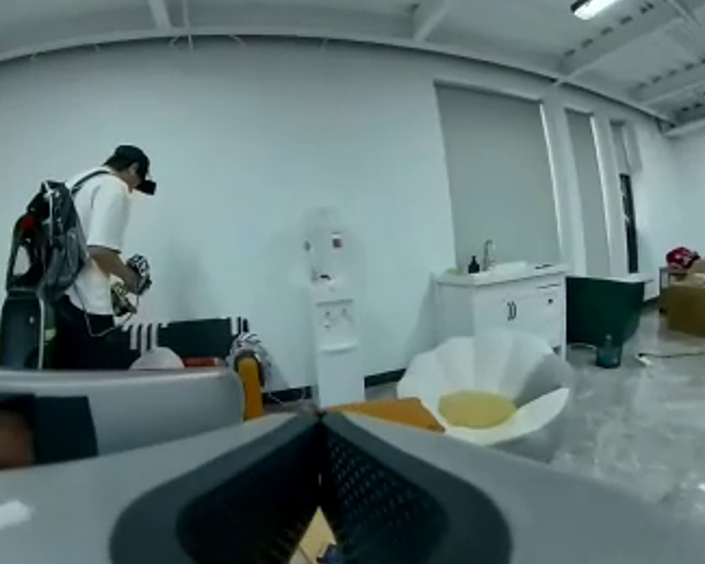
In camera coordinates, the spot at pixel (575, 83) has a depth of 285.1 cm.
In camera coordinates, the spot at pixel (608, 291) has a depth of 226.6 cm.
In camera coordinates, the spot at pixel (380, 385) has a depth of 236.3 cm.
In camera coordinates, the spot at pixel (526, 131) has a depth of 292.1 cm.
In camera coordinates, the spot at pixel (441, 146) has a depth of 250.6 cm.
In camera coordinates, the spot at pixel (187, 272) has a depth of 195.1 cm.
